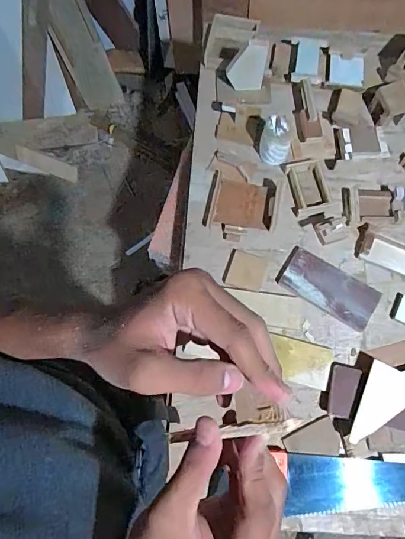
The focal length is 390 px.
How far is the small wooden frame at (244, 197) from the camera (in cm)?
83.9
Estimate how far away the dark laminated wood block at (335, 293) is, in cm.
80.0
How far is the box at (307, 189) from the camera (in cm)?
86.2
